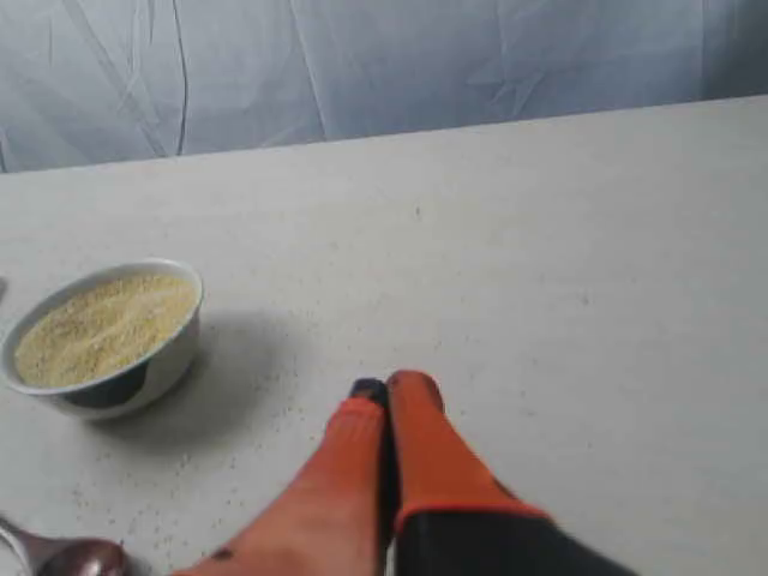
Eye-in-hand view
Question: By how much should the gripper move forward to bring its tips level with the bowl located at (x=106, y=337)?
Answer: Around 243 millimetres

Question: is the bowl located at (x=106, y=337) more right than the gripper fingers
Answer: No

